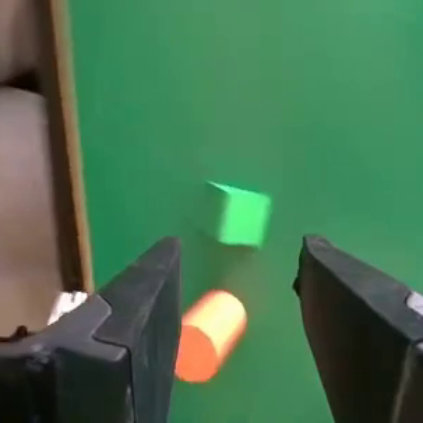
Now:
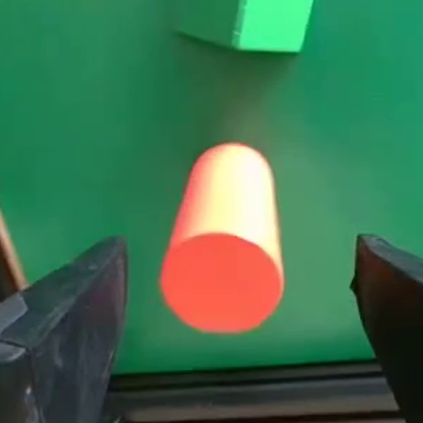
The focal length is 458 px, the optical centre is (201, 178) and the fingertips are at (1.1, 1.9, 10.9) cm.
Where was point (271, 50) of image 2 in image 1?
[240, 244]
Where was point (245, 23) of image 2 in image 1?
[225, 228]
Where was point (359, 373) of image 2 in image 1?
out of view
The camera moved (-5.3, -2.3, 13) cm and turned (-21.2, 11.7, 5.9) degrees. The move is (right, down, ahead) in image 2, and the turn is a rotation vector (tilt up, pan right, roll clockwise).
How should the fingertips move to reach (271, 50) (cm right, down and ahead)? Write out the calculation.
In image 1: (240, 244)
Lens distortion: small
Corrected for the turn = (240, 244) rotated by (21.2, -11.7, -5.9) degrees = (143, 72)
Parallax in x = 143 - 271 = -128 px
Pixels from centre = 143 - 201 = -58 px
Depth = (focal length * move right - pixels from centre * move ahead) / parallax = (458 * (-5.3) - (-58) * 13) / (-128) = (-2427.4 - (-754)) / (-128) = -1673.4 / (-128) = 13.1 cm
Right of the camera = (x - centre x) * depth / focal length = (271 - 201) * 13.1 / 458 = 2.0 cm
Down from the camera = (y - centre y) * depth / focal length = (50 - 178) * 13.1 / 458 = -3.7 cm
From the fingertips = (right, down, depth) - fingertips = (2.0, -3.7, 13.1) - (1.1, 1.9, 10.9) = (0.9, -5.6, 2.2) cm
Between the fingers? no
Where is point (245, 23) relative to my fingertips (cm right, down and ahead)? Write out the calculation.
In image 1: (225, 228)
Lens distortion: small
Corrected for the turn = (225, 228) rotated by (21.2, -11.7, -5.9) degrees = (125, 57)
Parallax in x = 125 - 245 = -120 px
Pixels from centre = 125 - 201 = -76 px
Depth = (focal length * move right - pixels from centre * move ahead) / parallax = (458 * (-5.3) - (-76) * 13) / (-120) = (-2427.4 - (-988)) / (-120) = -1439.4 / (-120) = 12.0 cm
Right of the camera = (x - centre x) * depth / focal length = (245 - 201) * 12.0 / 458 = 1.2 cm
Down from the camera = (y - centre y) * depth / focal length = (23 - 178) * 12.0 / 458 = -4.1 cm
From the fingertips = (right, down, depth) - fingertips = (1.2, -4.1, 12.0) - (1.1, 1.9, 10.9) = (0.1, -6.0, 1.1) cm
Between the fingers? no
